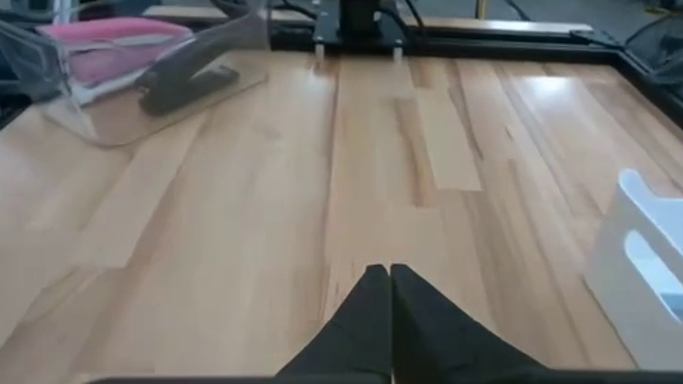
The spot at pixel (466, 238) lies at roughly 340 mm from the camera.
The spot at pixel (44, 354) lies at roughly 252 mm from the camera.
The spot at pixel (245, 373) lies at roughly 246 mm from the camera.
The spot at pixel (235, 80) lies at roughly 534 mm from the camera.
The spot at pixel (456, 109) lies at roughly 506 mm from the camera.
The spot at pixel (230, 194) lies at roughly 373 mm from the camera.
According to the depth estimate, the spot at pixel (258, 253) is 321 mm from the camera.
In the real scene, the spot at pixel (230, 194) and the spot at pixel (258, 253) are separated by 75 mm, point to point.
